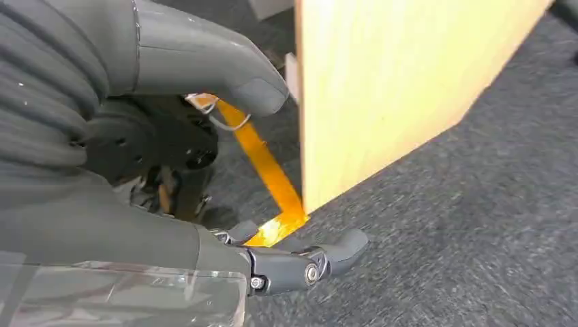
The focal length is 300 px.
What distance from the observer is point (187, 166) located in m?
0.46

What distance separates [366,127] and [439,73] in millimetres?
174

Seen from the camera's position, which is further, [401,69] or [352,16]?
[401,69]

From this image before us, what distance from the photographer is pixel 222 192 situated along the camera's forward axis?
85.6cm

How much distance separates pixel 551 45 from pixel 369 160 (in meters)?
0.86

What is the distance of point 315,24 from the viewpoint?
32.4 cm

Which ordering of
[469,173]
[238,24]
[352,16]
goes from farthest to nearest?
[238,24], [469,173], [352,16]

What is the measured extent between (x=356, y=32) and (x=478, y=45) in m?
0.35

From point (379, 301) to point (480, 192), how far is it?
406 millimetres

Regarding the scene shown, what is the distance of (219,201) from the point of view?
0.84 meters

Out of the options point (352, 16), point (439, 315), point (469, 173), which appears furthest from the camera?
point (469, 173)

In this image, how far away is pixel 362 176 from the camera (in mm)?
809

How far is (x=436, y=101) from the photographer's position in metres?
0.67

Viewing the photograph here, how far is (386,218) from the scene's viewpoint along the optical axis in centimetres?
78.1

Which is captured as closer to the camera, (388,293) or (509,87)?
(388,293)

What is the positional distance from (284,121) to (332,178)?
1.065 feet

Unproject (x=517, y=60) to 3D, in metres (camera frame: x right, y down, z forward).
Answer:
(0.777, -0.357, 0.993)

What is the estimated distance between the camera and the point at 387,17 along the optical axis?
1.227 feet

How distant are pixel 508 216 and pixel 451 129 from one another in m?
0.29

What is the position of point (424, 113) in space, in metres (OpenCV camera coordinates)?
(0.319, -0.123, 0.691)

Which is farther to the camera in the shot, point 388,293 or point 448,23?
point 388,293

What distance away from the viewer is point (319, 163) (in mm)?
605

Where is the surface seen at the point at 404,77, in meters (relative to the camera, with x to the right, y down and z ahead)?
(0.201, -0.155, 0.512)
